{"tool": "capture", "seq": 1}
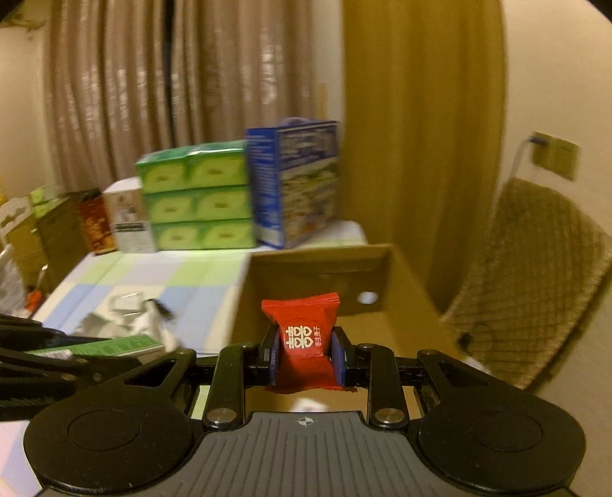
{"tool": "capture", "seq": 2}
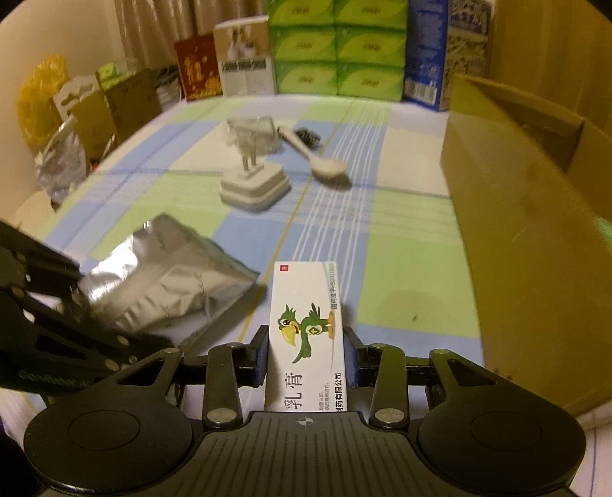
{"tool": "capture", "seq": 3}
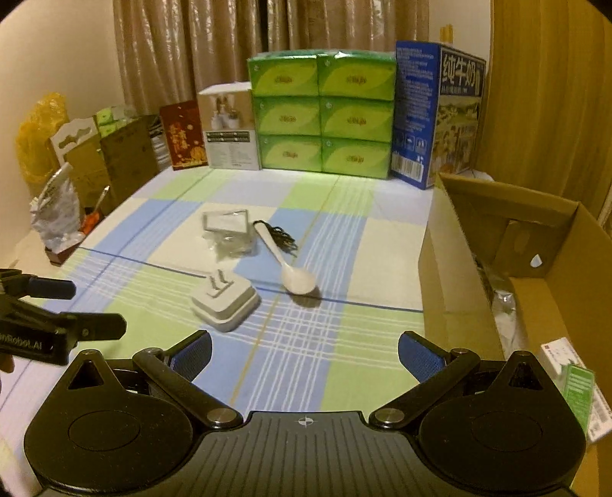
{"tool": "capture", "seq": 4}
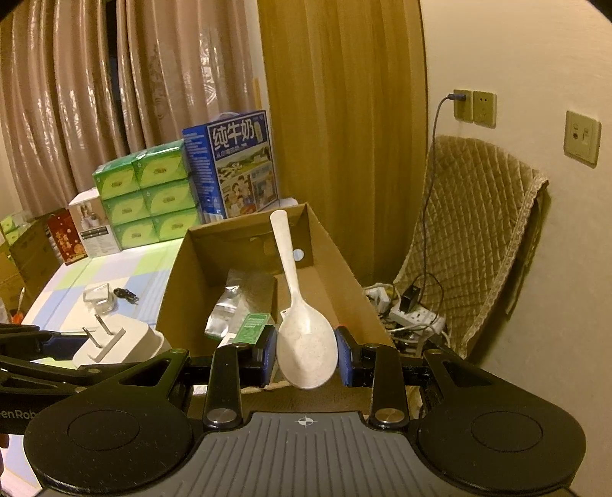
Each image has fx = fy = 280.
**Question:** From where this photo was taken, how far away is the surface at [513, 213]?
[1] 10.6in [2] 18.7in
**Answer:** 2

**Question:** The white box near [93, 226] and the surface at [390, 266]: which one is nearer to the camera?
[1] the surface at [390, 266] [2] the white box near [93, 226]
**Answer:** 2

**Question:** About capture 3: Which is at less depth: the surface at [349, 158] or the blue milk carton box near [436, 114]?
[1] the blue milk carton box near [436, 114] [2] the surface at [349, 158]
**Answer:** 1

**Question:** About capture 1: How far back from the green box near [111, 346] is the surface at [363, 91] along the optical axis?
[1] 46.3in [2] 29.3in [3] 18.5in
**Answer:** 3

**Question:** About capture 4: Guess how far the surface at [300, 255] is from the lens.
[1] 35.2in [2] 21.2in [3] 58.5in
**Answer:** 2

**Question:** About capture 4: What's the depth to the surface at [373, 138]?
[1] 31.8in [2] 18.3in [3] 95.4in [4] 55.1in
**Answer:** 1

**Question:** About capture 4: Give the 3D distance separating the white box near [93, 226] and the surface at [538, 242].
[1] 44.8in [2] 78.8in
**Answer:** 1

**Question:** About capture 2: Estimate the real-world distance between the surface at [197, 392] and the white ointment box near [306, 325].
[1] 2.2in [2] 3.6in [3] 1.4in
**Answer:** 2

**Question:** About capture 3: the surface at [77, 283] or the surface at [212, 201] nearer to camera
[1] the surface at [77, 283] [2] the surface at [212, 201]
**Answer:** 1

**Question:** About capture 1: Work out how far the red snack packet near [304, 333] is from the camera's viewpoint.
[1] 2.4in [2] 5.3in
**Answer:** 2

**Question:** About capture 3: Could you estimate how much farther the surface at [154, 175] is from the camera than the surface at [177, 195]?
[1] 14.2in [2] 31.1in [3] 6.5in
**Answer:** 2

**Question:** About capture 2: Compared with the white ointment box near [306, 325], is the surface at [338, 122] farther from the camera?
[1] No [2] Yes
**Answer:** 2

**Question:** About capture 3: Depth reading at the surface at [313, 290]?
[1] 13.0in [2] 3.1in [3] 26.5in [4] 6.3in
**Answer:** 1

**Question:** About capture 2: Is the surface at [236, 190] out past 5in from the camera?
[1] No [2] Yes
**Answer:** 2

